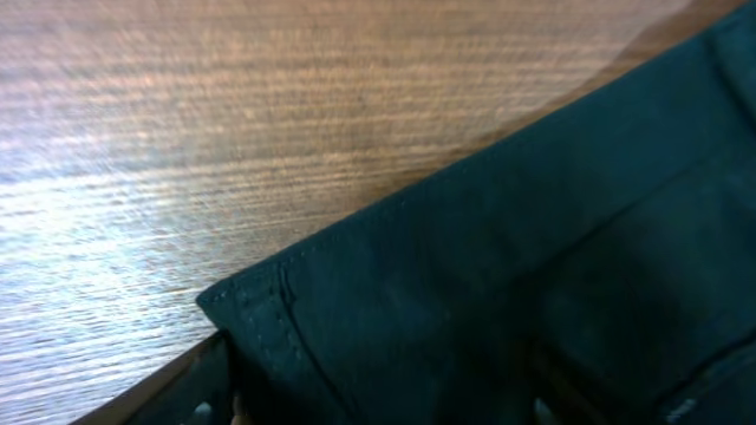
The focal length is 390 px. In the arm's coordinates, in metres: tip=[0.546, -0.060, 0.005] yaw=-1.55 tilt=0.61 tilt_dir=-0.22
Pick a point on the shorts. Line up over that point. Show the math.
Shorts: pixel (474, 272)
Where the gripper would land: (370, 343)
Offset right in the image: about 0.031 m
Offset up in the image: about 0.018 m
Image right, in the arm's axes = (cos(yaw), sin(yaw)) = (cos(-1.55), sin(-1.55)) = (0.021, -1.000)
Image up, in the arm's axes = (-sin(yaw), cos(yaw)) = (1.000, 0.021)
Move = offset right * image right + offset up * image up = 0.031 * (0.021, -1.000) + 0.018 * (1.000, 0.021) = (0.019, -0.031) m
New position = tip + move = (0.546, -0.060) + (0.019, -0.031) = (0.565, -0.091) m
Length of the move = sqrt(0.019^2 + (-0.031)^2) = 0.036 m
Lined up already (within 0.02 m)? 0.036 >= 0.02, so no
